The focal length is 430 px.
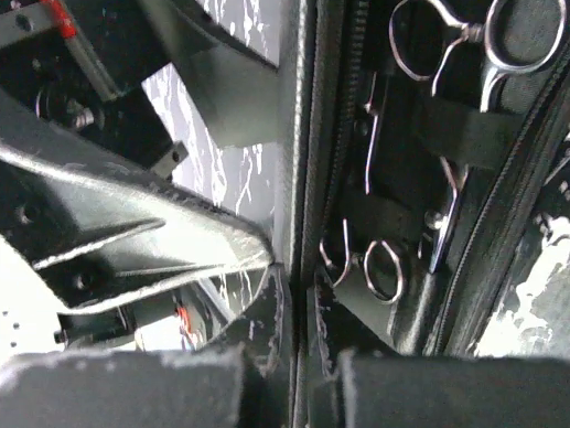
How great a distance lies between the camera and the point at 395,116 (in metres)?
0.175

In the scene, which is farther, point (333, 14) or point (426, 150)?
point (426, 150)

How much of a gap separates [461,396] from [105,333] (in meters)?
0.520

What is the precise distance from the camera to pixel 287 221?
0.126 meters

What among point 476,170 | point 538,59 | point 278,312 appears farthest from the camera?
point 476,170

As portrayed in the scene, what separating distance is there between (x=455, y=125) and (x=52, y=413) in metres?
0.144

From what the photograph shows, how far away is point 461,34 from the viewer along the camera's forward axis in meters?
0.139

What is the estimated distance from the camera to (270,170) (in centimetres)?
27.9

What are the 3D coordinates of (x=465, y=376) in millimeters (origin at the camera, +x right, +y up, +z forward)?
(14, -12, 31)

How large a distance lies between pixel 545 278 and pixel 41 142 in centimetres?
16.3

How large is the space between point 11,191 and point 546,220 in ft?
0.563

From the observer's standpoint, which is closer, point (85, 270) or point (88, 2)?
point (85, 270)

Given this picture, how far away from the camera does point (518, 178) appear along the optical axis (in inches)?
5.31

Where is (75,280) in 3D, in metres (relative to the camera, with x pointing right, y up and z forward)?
(-0.075, -0.024, 0.157)

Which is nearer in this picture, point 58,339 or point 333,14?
point 333,14

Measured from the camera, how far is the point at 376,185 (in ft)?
0.633

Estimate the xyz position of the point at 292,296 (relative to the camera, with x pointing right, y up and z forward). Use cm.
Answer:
(0.2, -2.4, 12.4)

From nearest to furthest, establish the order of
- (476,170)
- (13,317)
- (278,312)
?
(278,312), (476,170), (13,317)

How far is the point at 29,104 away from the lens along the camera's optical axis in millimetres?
175

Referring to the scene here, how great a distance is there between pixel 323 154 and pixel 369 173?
0.080 m

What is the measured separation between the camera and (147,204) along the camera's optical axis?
0.132 meters

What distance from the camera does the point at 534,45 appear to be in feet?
0.398
